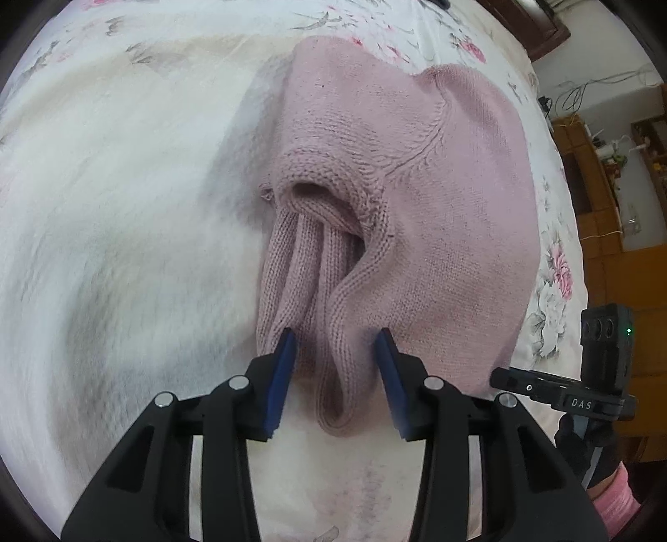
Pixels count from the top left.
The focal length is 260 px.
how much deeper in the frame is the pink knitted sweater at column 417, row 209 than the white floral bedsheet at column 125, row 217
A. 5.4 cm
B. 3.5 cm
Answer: B
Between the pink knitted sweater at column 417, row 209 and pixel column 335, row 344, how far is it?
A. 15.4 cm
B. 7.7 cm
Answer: B
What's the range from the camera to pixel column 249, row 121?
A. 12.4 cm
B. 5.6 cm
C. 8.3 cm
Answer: A
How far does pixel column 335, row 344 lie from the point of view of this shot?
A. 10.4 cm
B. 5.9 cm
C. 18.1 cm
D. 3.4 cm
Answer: A
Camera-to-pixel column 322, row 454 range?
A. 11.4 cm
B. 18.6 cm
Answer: A
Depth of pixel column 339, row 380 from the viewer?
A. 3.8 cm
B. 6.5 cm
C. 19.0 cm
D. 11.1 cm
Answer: D
